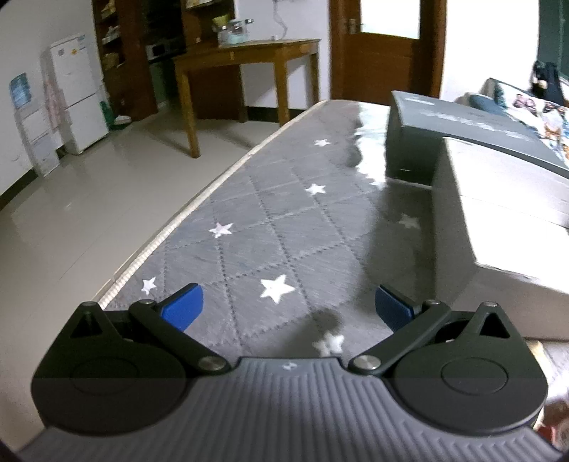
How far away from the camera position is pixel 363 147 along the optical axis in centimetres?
37.2

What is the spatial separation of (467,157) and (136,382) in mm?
267

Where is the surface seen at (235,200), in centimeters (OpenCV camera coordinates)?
(-5.9, -2.5, 28.6)

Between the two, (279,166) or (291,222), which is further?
(279,166)

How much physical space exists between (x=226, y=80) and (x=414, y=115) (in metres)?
2.407

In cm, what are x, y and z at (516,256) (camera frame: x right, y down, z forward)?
(13.1, 1.9, 11.1)

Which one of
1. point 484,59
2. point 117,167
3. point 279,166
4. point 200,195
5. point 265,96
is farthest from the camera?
point 265,96

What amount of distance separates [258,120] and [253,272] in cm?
240.9

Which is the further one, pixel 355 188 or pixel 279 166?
pixel 279 166

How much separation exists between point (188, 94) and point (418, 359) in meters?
1.898

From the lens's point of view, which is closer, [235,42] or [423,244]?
[423,244]

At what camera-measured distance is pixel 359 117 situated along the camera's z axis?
47.8 centimetres

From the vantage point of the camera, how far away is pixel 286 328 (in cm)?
17.2

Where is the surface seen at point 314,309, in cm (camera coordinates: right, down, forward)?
(1.8, 6.2, 18.3)

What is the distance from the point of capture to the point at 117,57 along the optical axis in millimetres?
2488

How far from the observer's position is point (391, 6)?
1474 mm

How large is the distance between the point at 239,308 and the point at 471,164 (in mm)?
226

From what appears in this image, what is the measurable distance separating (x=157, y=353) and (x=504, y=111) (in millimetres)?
2034

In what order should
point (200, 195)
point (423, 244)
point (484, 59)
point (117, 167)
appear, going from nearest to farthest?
point (423, 244), point (200, 195), point (484, 59), point (117, 167)

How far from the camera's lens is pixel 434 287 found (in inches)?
7.28

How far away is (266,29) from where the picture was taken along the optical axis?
5.750 feet

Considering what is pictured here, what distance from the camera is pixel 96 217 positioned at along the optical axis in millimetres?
1404

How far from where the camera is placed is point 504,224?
13.0 centimetres
